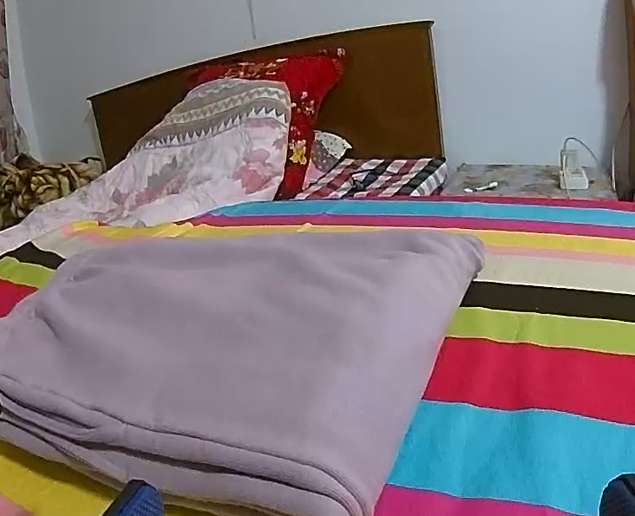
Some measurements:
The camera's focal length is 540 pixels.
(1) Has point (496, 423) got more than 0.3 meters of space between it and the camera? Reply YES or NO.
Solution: NO
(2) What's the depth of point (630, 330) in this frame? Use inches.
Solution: approximately 11.5 inches
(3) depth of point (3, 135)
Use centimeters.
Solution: approximately 225.2 centimeters
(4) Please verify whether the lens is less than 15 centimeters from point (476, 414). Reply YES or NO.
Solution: NO
